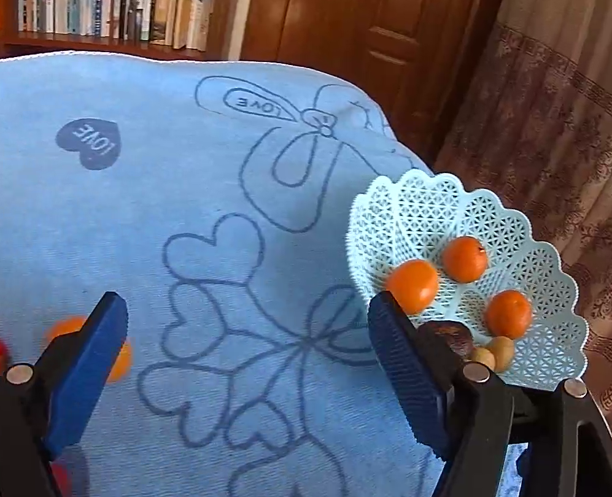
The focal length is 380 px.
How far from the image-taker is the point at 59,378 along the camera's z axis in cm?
6.5

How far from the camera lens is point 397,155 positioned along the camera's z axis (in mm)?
409

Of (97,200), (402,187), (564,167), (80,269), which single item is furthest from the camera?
(564,167)

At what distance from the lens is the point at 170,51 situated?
37.86 inches

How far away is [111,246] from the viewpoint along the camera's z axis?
0.739 feet

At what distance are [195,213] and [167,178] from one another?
1.80 inches

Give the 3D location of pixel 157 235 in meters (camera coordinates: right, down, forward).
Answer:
(-0.101, -0.007, 0.244)

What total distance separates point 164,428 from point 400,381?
0.13 metres

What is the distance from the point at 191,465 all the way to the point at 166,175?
22.0 centimetres

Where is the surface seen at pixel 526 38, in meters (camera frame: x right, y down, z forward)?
(0.639, -0.535, 0.793)

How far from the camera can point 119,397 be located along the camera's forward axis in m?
0.17

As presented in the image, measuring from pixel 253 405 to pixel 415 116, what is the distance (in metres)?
1.35

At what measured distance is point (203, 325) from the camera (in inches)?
8.40

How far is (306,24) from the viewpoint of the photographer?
110.9 centimetres

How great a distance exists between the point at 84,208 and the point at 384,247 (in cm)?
22.8

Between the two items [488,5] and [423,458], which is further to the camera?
[488,5]

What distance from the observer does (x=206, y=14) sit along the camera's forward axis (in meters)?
0.91

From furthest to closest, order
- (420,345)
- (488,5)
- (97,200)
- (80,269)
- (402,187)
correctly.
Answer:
(488,5) → (402,187) → (97,200) → (80,269) → (420,345)

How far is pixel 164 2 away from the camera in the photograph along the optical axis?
2.905 feet

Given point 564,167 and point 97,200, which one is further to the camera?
point 564,167

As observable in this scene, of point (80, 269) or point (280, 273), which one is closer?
point (80, 269)

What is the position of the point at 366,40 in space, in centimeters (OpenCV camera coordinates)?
(23.0, -69.9, 114.2)

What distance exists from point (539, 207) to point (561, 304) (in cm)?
85.6
